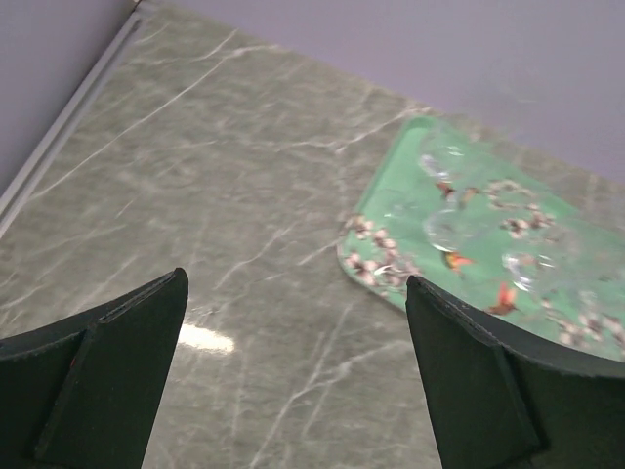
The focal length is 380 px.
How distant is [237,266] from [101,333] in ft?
1.173

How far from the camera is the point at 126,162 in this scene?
1.506 feet

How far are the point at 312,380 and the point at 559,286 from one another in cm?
38.8

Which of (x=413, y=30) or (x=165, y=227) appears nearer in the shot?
(x=165, y=227)

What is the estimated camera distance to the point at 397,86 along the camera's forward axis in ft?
2.023

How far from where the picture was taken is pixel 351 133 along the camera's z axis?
56.6 cm

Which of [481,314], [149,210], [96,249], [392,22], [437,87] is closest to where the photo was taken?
[481,314]

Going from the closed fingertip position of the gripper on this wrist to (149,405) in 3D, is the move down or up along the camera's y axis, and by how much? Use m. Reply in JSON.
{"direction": "down", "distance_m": 0.035}

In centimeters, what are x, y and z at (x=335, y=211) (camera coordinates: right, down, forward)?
(3.2, -3.4, 50.7)

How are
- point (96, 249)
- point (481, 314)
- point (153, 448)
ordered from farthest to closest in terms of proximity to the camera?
point (96, 249) > point (153, 448) > point (481, 314)

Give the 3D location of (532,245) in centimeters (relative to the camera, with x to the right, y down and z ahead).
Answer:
(33.0, 1.3, 56.5)

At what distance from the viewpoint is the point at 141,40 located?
0.535 meters

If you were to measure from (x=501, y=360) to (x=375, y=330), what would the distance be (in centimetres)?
39.4

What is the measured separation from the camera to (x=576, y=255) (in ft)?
1.903

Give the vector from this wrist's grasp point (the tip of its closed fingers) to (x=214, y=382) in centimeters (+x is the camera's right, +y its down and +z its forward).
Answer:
(-9.4, 13.2, 24.3)

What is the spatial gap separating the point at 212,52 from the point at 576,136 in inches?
23.31

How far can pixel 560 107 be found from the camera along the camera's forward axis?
580mm

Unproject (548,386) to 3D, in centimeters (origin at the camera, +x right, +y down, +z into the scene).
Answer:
(3.8, 2.4, 6.0)

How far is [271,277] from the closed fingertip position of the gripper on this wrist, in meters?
0.305

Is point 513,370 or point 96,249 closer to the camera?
point 513,370

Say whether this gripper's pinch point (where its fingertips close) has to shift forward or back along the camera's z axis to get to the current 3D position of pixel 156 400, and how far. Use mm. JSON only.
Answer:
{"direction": "back", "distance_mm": 26}

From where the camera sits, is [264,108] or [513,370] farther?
[264,108]

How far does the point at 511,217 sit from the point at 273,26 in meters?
0.462

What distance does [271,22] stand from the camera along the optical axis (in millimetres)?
572

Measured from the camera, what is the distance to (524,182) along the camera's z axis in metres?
0.607

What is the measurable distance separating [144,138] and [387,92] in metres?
0.379

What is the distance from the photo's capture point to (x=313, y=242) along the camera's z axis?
481mm
